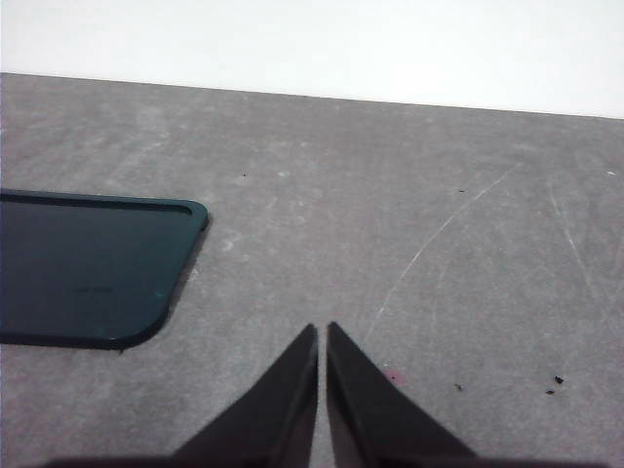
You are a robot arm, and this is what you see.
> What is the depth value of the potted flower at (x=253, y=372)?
I can't tell, because I don't see any potted flower.
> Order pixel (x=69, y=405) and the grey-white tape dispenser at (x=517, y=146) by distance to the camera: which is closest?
This image doesn't seem to have a grey-white tape dispenser in it.
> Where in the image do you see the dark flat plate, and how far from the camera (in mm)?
(x=89, y=268), 310mm
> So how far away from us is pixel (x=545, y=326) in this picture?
Close to 297mm.
